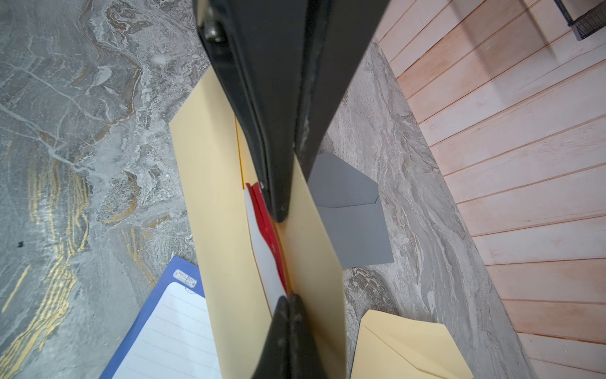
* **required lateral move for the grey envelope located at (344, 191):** right
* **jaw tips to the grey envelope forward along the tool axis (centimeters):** 25.1
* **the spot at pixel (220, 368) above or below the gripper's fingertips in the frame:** below
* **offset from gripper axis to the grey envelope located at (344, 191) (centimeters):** 8.6 right, then 7.6 down
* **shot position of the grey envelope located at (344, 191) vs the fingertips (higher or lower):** higher
